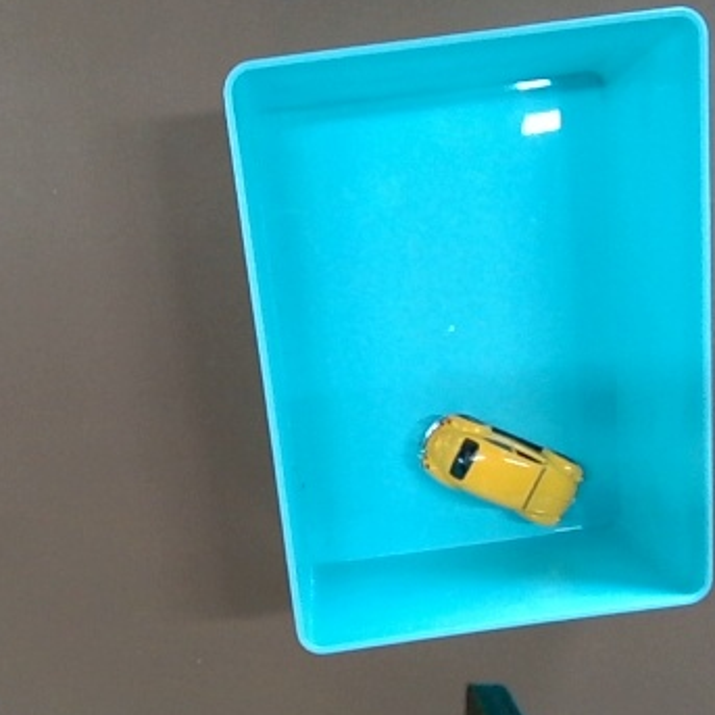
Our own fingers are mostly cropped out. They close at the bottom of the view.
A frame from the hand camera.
### How far must the end effector travel sideways and vertically to aim directly at the turquoise bin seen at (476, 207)?
right by 13.3 cm; up by 14.5 cm

### side-to-side offset of the yellow car from fingertips
right by 13.3 cm

### Camera-to-turquoise bin range?
roughly 50.8 cm

### The yellow car: how far in front of the fingers, along the direction the hand points?
roughly 34.5 cm

